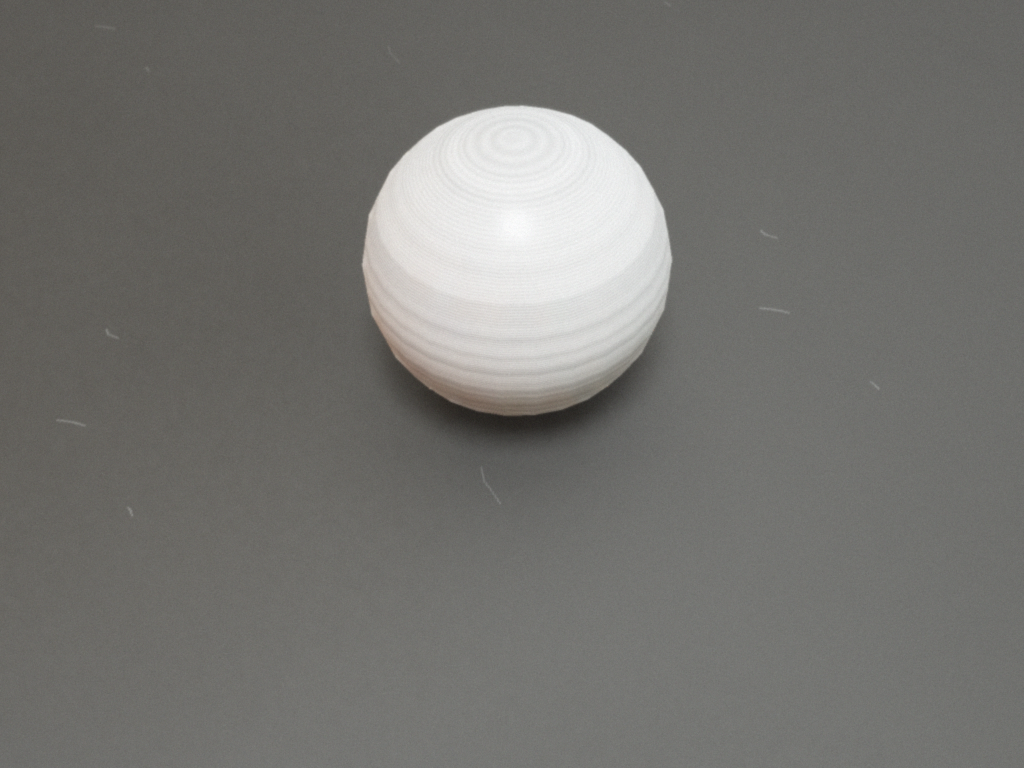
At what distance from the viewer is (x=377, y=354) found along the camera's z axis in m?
0.27

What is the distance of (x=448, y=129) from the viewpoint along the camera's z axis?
0.22 meters

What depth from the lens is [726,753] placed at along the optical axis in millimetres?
200

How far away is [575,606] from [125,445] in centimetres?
11.0

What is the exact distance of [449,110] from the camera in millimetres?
330

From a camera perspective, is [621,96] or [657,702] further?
[621,96]

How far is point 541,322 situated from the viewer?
0.682 feet

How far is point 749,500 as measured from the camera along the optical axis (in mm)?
236

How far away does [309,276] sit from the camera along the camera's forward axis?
28.4cm

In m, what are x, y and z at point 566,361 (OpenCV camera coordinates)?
(0.011, -0.004, 0.214)

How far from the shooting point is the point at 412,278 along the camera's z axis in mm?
212

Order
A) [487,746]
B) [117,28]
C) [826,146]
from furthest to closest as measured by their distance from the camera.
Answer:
[117,28], [826,146], [487,746]

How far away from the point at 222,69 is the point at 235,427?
0.486ft

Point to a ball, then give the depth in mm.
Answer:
[517, 260], 204 mm

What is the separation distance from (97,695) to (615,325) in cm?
12.4

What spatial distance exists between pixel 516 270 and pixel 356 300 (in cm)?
8.4

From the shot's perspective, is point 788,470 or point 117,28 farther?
point 117,28

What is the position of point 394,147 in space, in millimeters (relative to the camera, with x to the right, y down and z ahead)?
(-35, -69, 319)
